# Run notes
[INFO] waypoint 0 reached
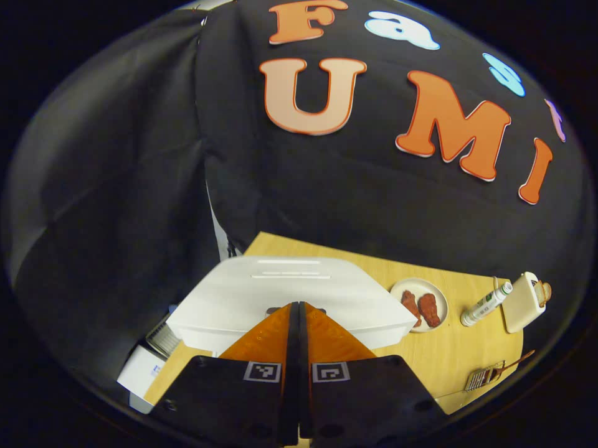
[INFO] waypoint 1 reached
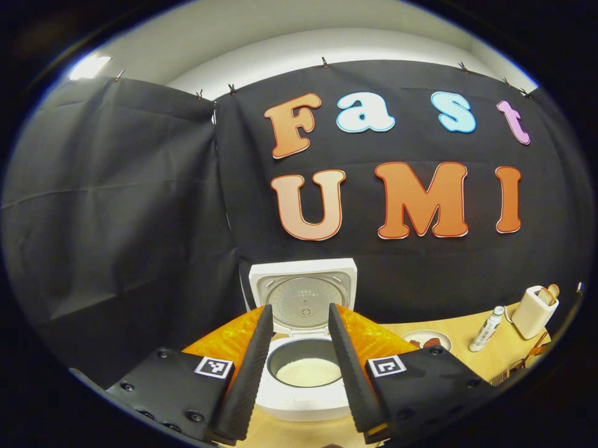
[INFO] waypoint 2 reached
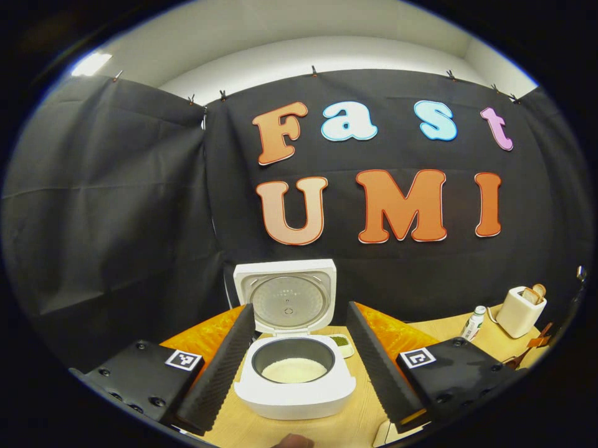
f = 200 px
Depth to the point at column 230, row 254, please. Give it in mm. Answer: Approx. 1026 mm
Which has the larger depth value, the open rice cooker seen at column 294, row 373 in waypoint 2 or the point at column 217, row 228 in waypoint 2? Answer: The point at column 217, row 228 in waypoint 2
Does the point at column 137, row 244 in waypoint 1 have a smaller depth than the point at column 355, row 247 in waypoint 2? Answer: Yes
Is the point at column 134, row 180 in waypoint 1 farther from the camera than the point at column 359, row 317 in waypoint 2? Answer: Yes
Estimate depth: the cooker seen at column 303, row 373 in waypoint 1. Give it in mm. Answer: Approx. 390 mm
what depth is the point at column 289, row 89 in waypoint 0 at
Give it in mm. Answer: Approx. 480 mm
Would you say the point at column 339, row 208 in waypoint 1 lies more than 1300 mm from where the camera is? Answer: No
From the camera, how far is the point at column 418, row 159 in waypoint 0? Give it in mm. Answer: Approx. 465 mm
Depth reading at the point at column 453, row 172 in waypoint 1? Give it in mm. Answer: Approx. 546 mm
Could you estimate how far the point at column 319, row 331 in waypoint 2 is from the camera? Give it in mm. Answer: Approx. 675 mm
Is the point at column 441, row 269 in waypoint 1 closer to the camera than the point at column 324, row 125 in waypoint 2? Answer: Yes
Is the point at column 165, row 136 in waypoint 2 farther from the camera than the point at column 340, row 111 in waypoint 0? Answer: Yes
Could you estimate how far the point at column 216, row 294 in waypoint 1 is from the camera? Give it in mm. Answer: Approx. 849 mm
